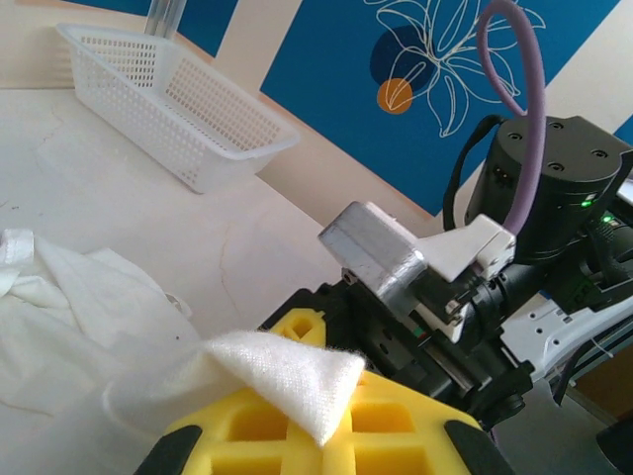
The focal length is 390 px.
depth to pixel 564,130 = 20.0 centimeters
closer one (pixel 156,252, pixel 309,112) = Pixel 156,252
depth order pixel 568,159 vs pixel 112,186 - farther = Pixel 112,186
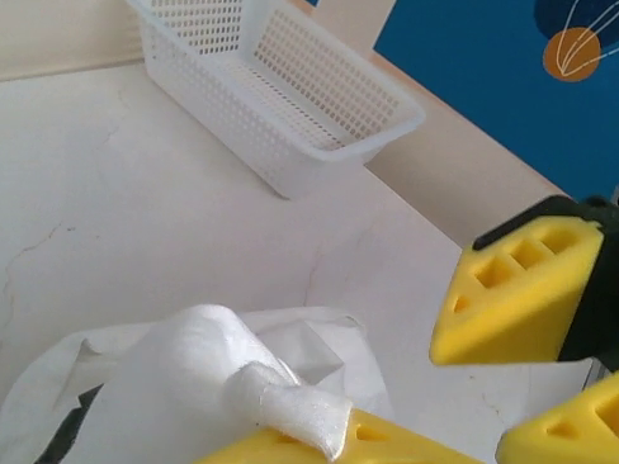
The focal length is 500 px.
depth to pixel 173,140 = 61.1 centimeters
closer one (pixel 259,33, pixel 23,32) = Pixel 23,32
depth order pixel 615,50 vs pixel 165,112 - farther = Pixel 165,112
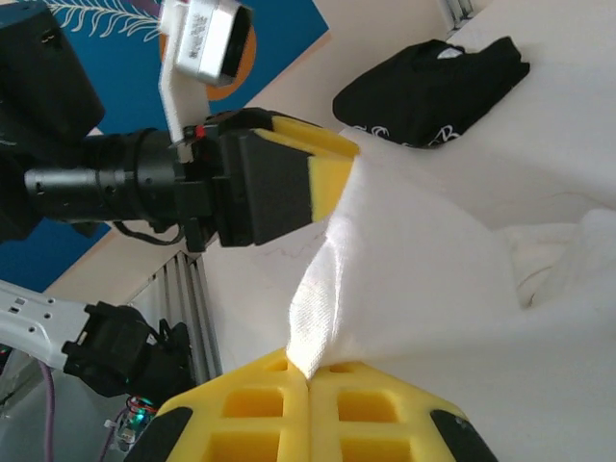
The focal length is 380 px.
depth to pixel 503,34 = 56.8 centimeters
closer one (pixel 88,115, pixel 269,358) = Pixel 269,358
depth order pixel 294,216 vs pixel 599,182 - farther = Pixel 599,182
